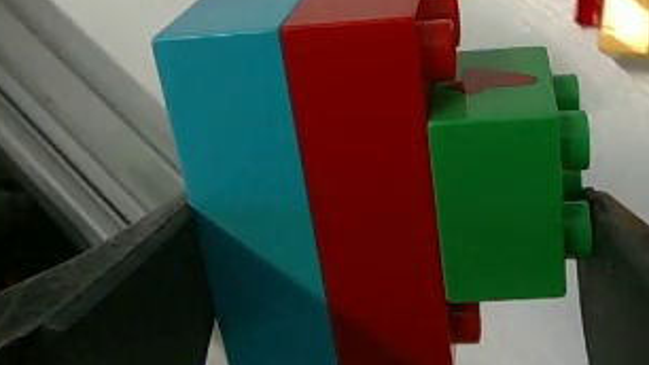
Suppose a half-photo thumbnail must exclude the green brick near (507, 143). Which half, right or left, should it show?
Left
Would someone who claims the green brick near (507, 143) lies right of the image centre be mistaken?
No
